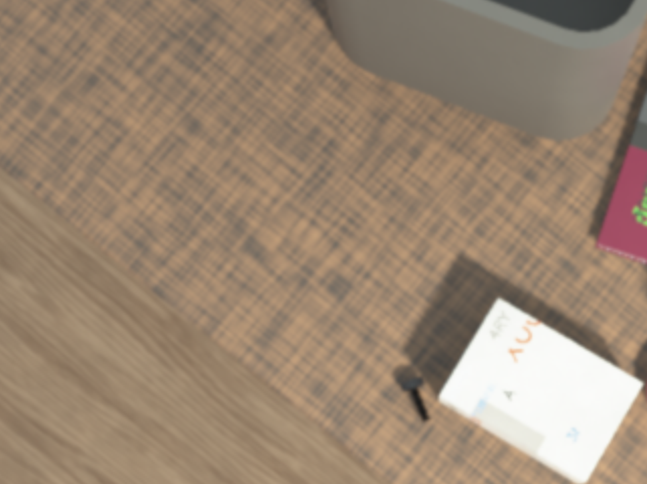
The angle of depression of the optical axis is 78°.
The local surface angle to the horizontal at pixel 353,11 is 90°.
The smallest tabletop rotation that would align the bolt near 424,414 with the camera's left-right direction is 69°.
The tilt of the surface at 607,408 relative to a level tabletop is 0°.
